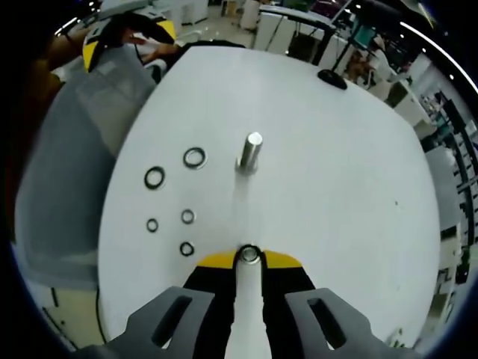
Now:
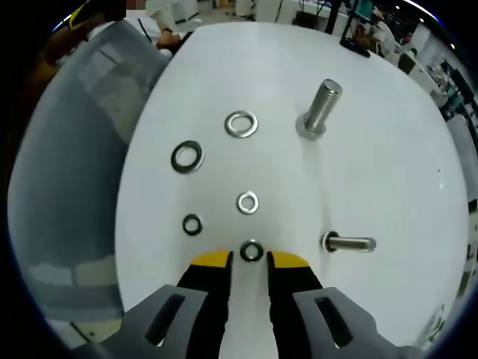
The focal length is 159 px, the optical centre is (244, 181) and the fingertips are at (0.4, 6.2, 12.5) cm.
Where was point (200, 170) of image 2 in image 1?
[163, 189]
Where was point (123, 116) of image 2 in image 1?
[113, 133]
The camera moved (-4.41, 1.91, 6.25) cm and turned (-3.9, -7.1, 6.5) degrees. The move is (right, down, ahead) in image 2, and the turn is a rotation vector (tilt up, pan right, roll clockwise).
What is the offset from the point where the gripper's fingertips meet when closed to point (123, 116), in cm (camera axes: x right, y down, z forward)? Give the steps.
Match in image 1: (113, 133)
Lens distortion: too large to triangulate
Depth by eye ≈ 17.0 cm
Right of the camera ≈ -18.1 cm
Down from the camera ≈ -9.8 cm
Offset = (right, down, depth) - fingertips = (-18.1, -9.8, 17.0) - (0.4, 6.2, 12.5) = (-18.5, -16.0, 4.5) cm
Between the fingers? no
